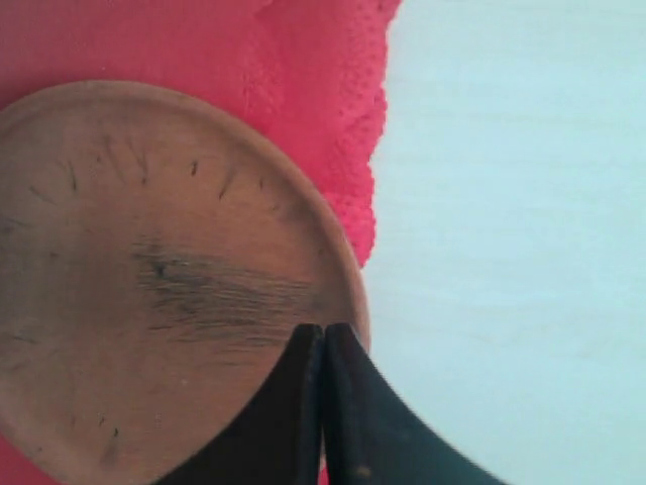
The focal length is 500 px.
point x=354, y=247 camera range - 154 millimeters
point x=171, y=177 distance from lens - 153 millimeters
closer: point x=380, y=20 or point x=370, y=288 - point x=380, y=20
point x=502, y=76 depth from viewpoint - 134 millimeters
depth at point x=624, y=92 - 130 millimeters
